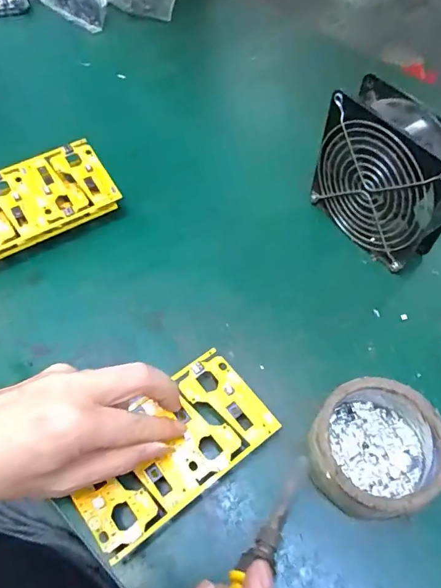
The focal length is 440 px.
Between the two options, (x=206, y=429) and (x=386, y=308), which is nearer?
(x=206, y=429)

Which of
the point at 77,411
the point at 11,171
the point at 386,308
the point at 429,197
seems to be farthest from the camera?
the point at 11,171

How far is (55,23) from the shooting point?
0.645m

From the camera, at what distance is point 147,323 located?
37.5 cm

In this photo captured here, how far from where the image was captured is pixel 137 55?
583mm

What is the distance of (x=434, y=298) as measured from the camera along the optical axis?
0.389 metres

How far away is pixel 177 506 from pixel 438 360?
233mm

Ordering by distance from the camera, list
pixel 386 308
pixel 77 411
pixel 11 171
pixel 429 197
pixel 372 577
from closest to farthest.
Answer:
pixel 77 411 < pixel 372 577 < pixel 429 197 < pixel 386 308 < pixel 11 171

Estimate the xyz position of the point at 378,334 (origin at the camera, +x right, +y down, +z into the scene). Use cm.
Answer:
(13.3, 3.5, 36.7)

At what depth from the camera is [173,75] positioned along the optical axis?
558mm

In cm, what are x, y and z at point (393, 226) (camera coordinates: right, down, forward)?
(14.5, -5.4, 37.0)

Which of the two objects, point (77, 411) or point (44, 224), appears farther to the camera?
point (44, 224)

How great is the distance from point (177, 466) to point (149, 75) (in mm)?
472

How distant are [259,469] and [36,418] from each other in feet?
0.523

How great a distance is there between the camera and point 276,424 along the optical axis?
30.6 centimetres

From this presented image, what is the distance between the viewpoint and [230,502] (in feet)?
0.974

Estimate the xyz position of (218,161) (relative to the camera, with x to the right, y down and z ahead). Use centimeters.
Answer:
(-0.1, -14.8, 51.1)

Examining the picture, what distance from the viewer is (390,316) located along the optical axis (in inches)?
14.79

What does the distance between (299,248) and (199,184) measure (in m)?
0.142

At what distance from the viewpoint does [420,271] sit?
0.405m

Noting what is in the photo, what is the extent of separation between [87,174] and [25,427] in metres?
0.266

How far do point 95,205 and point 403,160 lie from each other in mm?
264
